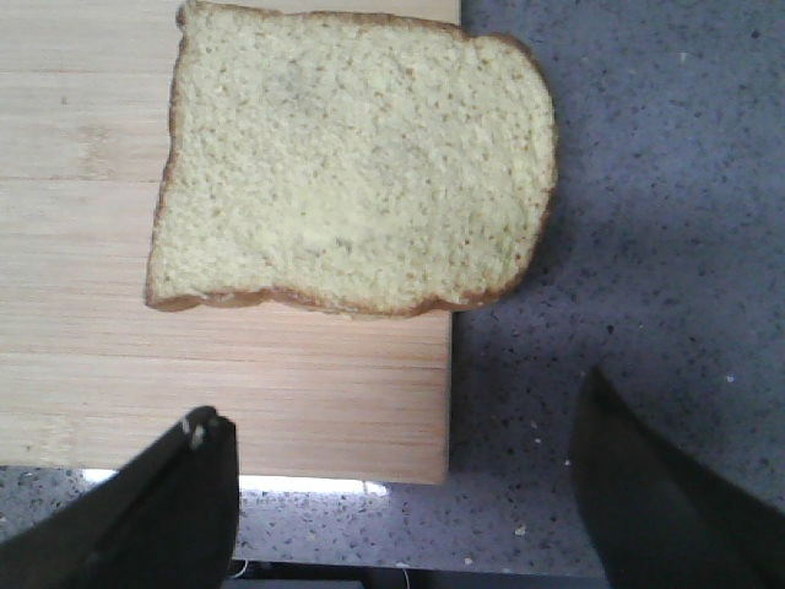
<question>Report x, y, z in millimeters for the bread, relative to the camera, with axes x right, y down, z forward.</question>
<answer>(-10, -41, 218)</answer>
